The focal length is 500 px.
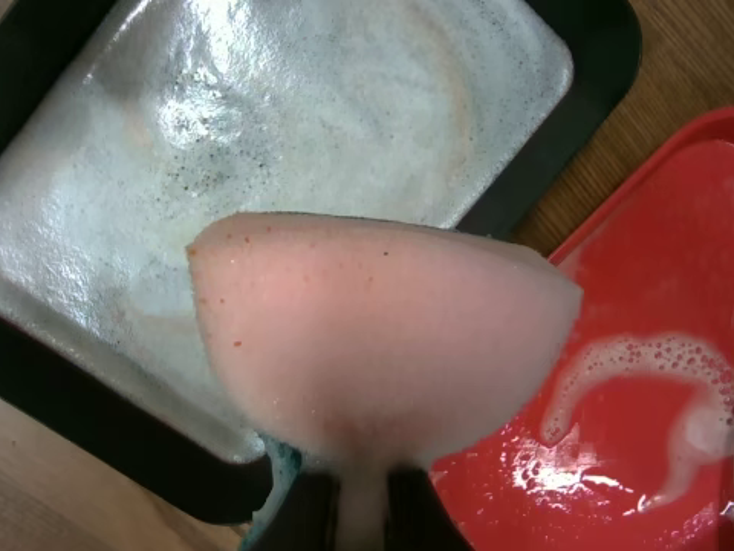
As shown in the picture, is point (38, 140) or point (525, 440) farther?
point (525, 440)

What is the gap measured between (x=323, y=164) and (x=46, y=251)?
12.7cm

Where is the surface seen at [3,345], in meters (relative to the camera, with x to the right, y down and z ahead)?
(-0.153, 0.029, 0.207)

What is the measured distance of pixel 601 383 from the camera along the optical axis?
26.0 cm

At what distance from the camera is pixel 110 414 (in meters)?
0.219

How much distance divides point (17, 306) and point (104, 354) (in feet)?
0.137

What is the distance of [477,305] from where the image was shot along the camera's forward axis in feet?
0.284

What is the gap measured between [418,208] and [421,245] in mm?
146

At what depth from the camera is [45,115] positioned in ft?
0.672

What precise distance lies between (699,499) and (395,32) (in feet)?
0.991

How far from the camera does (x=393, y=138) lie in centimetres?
22.3

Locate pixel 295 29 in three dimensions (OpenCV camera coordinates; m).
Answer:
(-0.030, -0.104, 0.210)

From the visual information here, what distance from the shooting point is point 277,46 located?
0.211 metres

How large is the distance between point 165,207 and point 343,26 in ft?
0.360

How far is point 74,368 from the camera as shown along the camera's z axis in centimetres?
22.3

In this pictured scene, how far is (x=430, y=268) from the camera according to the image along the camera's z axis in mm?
85

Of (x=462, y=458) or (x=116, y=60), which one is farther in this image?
(x=462, y=458)

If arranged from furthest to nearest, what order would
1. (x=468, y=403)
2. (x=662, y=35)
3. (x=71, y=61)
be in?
(x=662, y=35)
(x=71, y=61)
(x=468, y=403)

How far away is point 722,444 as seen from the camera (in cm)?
27.7

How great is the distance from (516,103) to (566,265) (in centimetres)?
8.2

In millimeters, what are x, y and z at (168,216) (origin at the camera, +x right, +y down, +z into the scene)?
(-87, -26, 219)

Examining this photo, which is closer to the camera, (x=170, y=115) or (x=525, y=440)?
(x=170, y=115)

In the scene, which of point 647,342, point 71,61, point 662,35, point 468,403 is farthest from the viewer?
point 647,342
